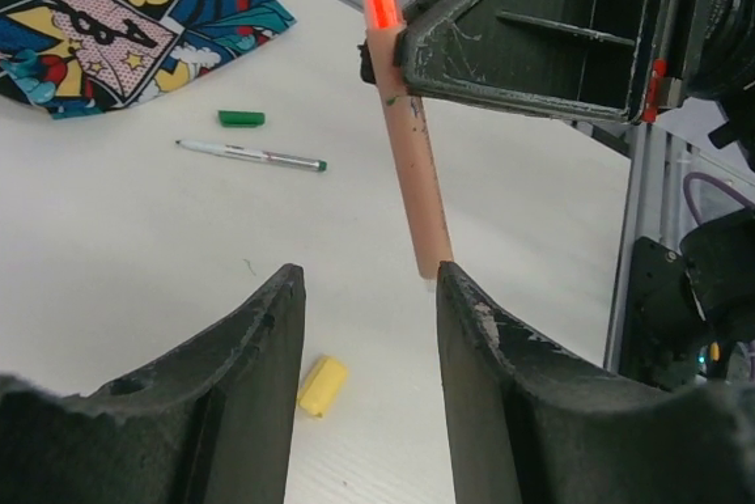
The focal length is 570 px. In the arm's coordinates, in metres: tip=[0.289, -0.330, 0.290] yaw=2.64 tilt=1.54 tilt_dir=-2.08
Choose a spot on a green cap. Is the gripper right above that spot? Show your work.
Green cap: at (240, 118)
Going straight down, the gripper lands at: (257, 484)
Error right in the picture ≈ -0.053 m
Error up in the picture ≈ 0.298 m
Picture right, in the arm's axes = (cos(yaw), sin(yaw)) = (cos(2.64), sin(2.64)) = (-0.877, 0.481)
Picture up, in the arm's axes = (-sin(yaw), cos(yaw)) = (-0.481, -0.877)
Move = error right * picture right + error up * picture up = -0.053 * (-0.877, 0.481) + 0.298 * (-0.481, -0.877) = (-0.097, -0.287) m
New position = tip + move = (0.289, -0.330) + (-0.097, -0.287) = (0.192, -0.617) m
Length of the move = sqrt((-0.097)^2 + (-0.287)^2) = 0.303 m
Lined up (within 0.02 m)? 0.303 >= 0.02, so no
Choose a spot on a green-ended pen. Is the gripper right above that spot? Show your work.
Green-ended pen: at (253, 156)
Going straight down, the gripper lands at: (257, 484)
Error right in the picture ≈ -0.035 m
Error up in the picture ≈ 0.260 m
Picture right, in the arm's axes = (cos(yaw), sin(yaw)) = (cos(2.64), sin(2.64)) = (-0.877, 0.481)
Picture up, in the arm's axes = (-sin(yaw), cos(yaw)) = (-0.481, -0.877)
Move = error right * picture right + error up * picture up = -0.035 * (-0.877, 0.481) + 0.260 * (-0.481, -0.877) = (-0.094, -0.245) m
New position = tip + move = (0.289, -0.330) + (-0.094, -0.245) = (0.195, -0.575) m
Length of the move = sqrt((-0.094)^2 + (-0.245)^2) = 0.262 m
Lined up (within 0.02 m)? 0.262 >= 0.02, so no
